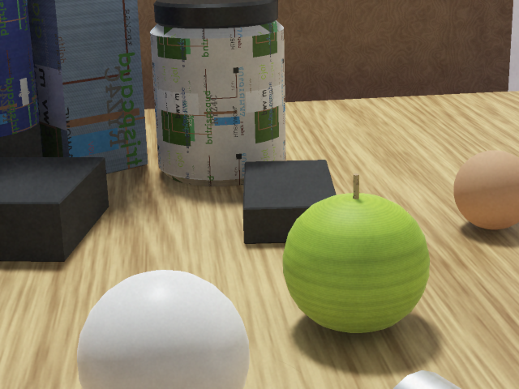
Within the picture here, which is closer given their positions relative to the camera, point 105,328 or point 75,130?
point 105,328

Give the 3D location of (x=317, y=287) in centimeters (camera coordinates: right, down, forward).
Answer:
(2.3, 3.6, 34.9)

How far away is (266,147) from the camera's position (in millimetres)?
575

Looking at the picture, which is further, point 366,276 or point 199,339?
point 366,276

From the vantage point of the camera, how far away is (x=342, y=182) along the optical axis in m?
0.58

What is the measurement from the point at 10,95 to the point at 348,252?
0.29m

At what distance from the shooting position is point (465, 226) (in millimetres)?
492

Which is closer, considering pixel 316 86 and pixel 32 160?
pixel 32 160

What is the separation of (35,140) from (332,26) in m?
0.42

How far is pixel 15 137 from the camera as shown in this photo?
1.834 feet

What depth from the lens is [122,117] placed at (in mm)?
608

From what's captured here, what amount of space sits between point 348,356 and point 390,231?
5.2 cm

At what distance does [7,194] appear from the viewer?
0.46 meters

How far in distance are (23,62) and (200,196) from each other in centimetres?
13.9

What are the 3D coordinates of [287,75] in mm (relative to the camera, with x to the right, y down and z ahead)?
(29, -123, 925)

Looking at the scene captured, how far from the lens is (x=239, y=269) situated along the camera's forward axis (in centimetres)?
44.2

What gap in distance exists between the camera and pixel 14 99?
1.817ft

